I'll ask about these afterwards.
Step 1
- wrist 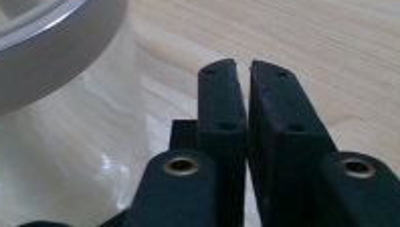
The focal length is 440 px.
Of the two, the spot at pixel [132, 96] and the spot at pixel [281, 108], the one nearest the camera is the spot at pixel [281, 108].
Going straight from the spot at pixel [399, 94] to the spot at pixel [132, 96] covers 11.8 cm.
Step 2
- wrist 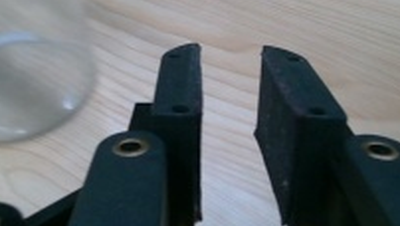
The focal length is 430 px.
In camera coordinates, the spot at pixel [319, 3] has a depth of 26.1 cm.
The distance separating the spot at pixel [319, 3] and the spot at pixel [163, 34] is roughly 9.9 cm.
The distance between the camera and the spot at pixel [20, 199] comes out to 17.6 cm.
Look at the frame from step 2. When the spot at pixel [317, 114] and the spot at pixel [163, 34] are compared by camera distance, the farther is the spot at pixel [163, 34].
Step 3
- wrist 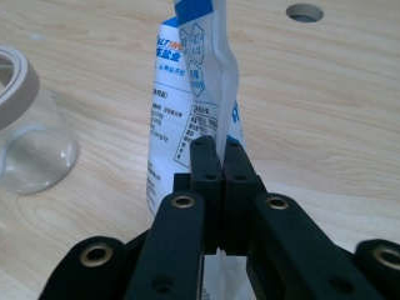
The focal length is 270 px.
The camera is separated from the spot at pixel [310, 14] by 36.7 cm.
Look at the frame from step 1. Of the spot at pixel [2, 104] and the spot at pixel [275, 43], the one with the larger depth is the spot at pixel [275, 43].
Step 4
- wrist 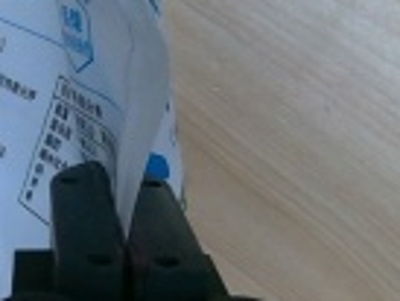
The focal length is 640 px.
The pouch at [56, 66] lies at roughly 12.2 cm from the camera.
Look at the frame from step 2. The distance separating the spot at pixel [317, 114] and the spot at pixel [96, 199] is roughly 4.3 cm.
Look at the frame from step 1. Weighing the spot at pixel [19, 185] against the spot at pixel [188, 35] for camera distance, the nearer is the spot at pixel [19, 185].
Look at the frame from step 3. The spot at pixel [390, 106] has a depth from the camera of 27.0 cm.
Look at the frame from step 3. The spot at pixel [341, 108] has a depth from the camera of 27.1 cm.
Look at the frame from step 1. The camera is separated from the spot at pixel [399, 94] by 19.5 cm.
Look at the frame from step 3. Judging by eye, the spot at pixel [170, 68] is 12.5 cm from the camera.
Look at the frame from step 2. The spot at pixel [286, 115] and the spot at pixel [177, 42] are 16.2 cm apart.
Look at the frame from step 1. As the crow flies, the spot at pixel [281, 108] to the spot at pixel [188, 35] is 14.2 cm.
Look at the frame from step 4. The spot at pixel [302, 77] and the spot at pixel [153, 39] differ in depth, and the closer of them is the spot at pixel [153, 39].
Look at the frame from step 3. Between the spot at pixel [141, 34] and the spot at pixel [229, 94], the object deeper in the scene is the spot at pixel [141, 34].
